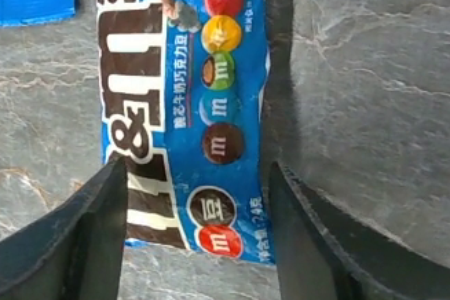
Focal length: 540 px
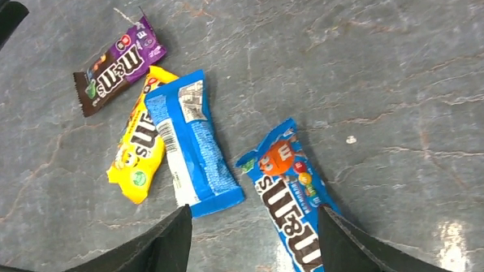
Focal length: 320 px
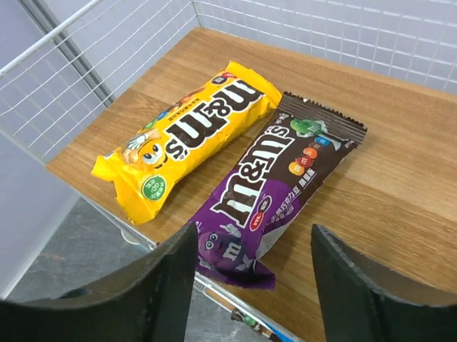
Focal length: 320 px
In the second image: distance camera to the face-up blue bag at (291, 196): 9.4 in
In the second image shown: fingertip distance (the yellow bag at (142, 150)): 8.2 in
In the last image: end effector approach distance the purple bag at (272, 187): 1.2 in
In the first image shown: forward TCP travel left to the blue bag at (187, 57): 0.6 in
